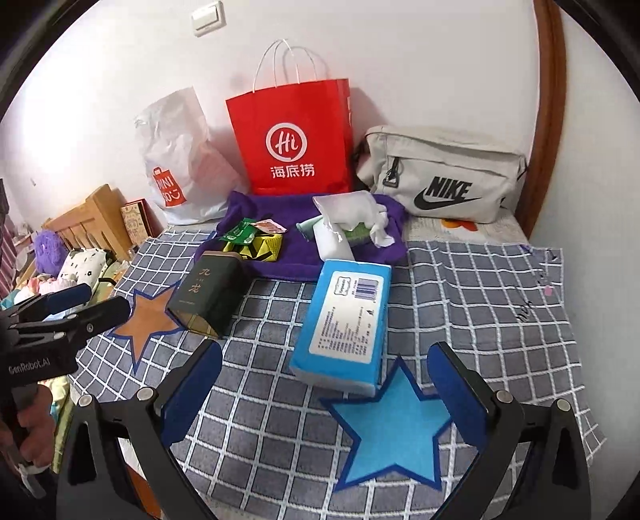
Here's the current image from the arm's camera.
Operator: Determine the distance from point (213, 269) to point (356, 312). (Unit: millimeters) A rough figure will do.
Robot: 217
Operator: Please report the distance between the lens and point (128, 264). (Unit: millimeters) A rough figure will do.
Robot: 725
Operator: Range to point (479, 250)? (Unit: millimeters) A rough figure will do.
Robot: 393
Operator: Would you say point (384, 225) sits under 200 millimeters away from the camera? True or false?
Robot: False.
